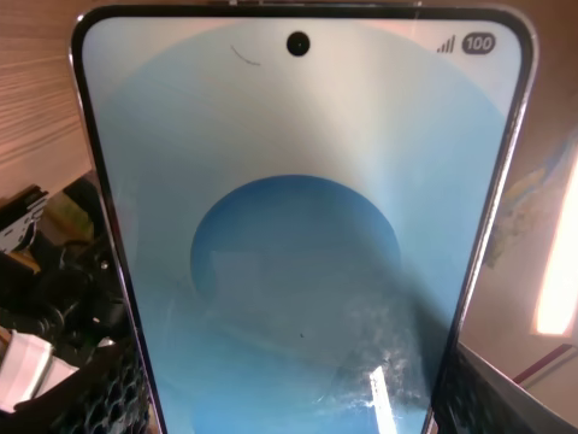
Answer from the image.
Could you figure out which of the spot at pixel (16, 165) and the spot at pixel (88, 166) is farther away? Return JSON. Answer: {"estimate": "spot at pixel (88, 166)"}
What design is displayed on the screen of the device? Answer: Blue circular shapes on a paler background
I want to know how far the spot at pixel (88, 166) is from the phone seen at (299, 242). (Unit: millimetres) Return JSON. Answer: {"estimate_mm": 758}
What's the depth to the phone seen at (299, 242)? (Unit: millimetres) Return JSON. Answer: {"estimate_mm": 72}
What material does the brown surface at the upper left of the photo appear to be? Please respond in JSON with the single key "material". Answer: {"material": "wood"}
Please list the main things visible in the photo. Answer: A smartphone, black gripper fingers, a brown wood-like surface, and dark clutter at the left
Does the spot at pixel (141, 211) appear closer to the camera than the spot at pixel (497, 298) in this picture? Return JSON. Answer: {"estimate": true}
